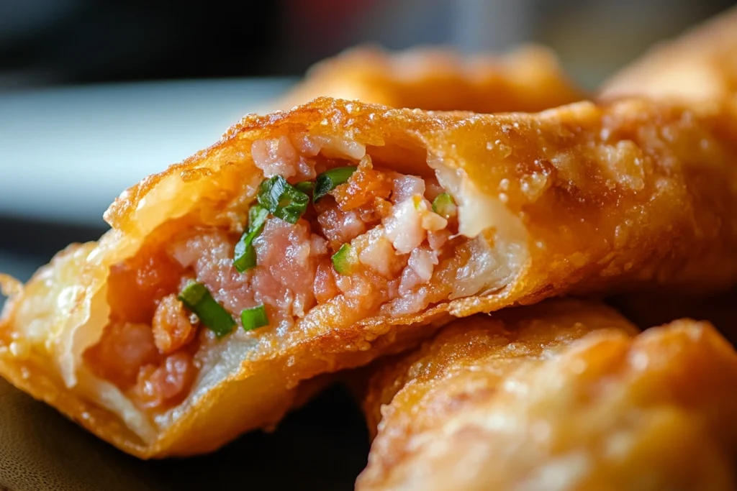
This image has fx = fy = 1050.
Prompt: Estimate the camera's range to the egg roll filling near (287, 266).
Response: 13.3 cm

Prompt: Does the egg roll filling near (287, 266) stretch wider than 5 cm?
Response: no

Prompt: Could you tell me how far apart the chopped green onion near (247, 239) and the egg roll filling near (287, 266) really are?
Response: 0.7 cm

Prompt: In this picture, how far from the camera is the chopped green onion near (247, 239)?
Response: 13.5 cm

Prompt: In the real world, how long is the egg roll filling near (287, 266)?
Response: 5.1 cm

